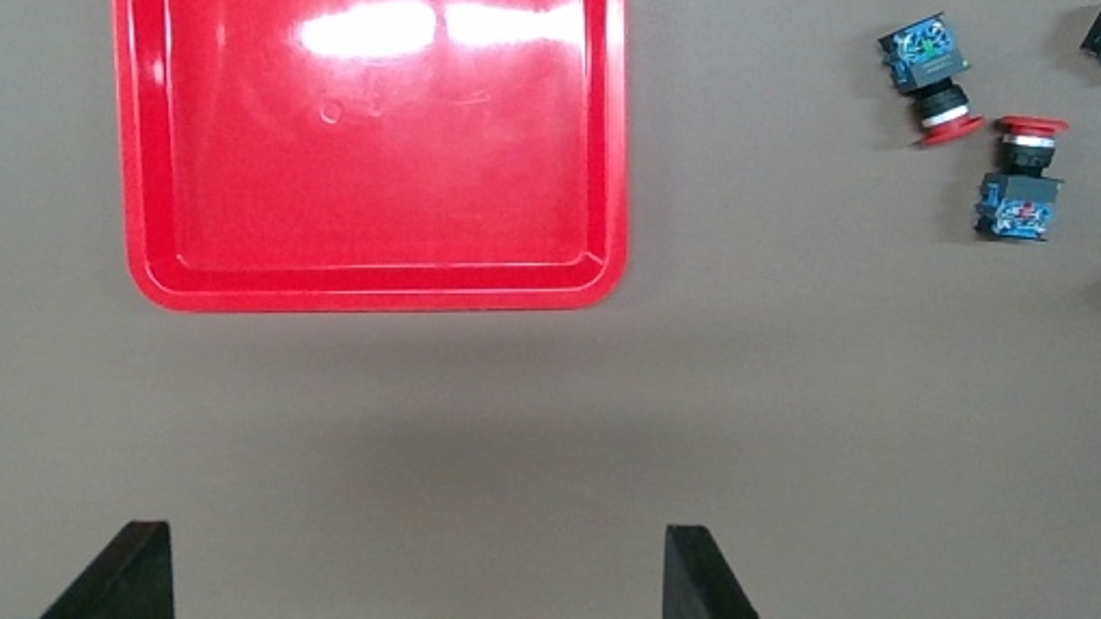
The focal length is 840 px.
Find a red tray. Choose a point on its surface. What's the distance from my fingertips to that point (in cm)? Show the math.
Where the fingertips would meet: pixel (420, 543), depth ~ 16.4 cm
Red tray: pixel (372, 89), depth ~ 56.8 cm
Ahead = object depth - fingertip depth = 56.8 - 16.4 = 40.4 cm
Right of the fingertips ~ -5.8 cm
Down from the fingertips ~ -15.6 cm
Straight-line distance = sqrt(ahead**2 + right**2 + down**2) = sqrt(40.4**2 + (-5.8)**2 + (-15.6)**2) = 43.7 cm
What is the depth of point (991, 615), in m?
0.582
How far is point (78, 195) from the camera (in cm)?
58.7
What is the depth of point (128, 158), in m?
0.550
